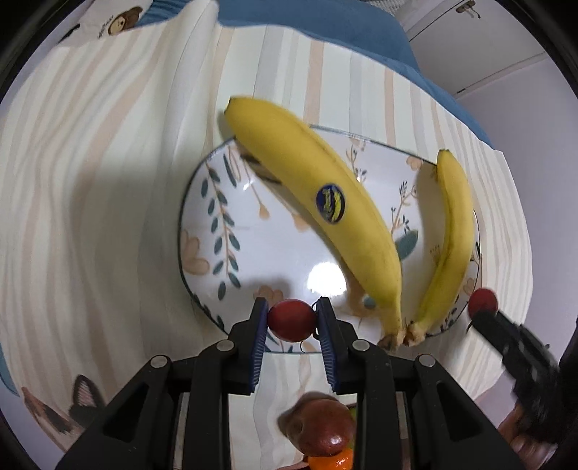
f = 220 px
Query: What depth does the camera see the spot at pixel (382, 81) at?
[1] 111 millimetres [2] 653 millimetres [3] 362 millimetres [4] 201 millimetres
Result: 4
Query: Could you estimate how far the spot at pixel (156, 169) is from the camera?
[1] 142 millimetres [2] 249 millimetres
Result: 1
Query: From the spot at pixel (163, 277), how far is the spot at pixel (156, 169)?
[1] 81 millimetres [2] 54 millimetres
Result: 1
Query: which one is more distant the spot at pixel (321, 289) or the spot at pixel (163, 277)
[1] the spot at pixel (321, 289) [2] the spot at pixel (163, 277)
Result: 1
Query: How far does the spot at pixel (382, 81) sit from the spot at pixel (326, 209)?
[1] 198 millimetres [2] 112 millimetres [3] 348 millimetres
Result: 1
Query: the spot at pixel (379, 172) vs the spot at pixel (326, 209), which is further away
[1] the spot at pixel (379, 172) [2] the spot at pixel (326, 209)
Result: 1
